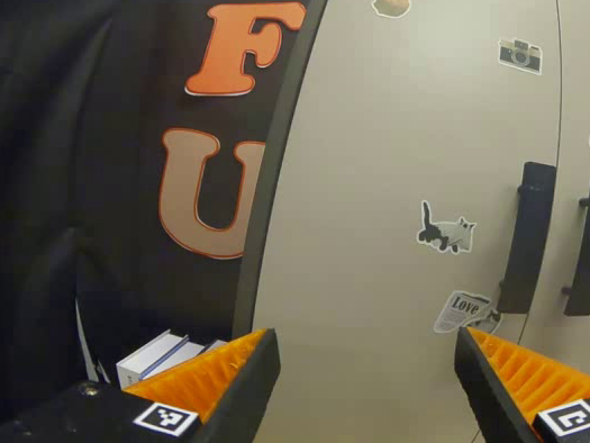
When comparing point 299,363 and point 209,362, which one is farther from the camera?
point 299,363

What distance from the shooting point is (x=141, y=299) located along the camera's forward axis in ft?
2.806

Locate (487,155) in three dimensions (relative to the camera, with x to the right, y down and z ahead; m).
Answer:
(0.163, -0.060, 0.269)

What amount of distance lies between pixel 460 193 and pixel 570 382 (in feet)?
0.725

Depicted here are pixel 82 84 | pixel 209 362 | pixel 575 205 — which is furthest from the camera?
pixel 82 84

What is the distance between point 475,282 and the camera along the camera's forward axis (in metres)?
0.278

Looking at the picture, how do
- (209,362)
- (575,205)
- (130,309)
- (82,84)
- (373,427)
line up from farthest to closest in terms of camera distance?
(130,309), (82,84), (373,427), (575,205), (209,362)

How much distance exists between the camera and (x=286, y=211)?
30.3 cm

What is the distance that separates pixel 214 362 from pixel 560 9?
45.8 centimetres

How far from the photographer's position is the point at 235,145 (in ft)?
2.604

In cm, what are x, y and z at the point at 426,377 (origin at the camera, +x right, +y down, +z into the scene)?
(11.1, 17.0, 29.2)

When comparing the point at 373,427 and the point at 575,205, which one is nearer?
the point at 575,205

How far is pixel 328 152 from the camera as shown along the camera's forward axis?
29.4 cm

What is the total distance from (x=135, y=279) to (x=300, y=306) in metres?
0.688

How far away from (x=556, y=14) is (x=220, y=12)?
818mm

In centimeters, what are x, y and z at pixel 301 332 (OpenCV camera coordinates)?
(0.2, 11.2, 30.7)

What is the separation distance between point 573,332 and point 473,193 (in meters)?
0.200

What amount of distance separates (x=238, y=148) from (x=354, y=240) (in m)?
0.566

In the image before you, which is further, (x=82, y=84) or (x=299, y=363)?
(x=82, y=84)

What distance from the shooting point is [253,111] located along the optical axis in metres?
0.784

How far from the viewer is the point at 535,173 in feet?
0.751

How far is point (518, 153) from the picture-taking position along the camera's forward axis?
0.264 metres

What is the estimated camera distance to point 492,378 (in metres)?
0.101
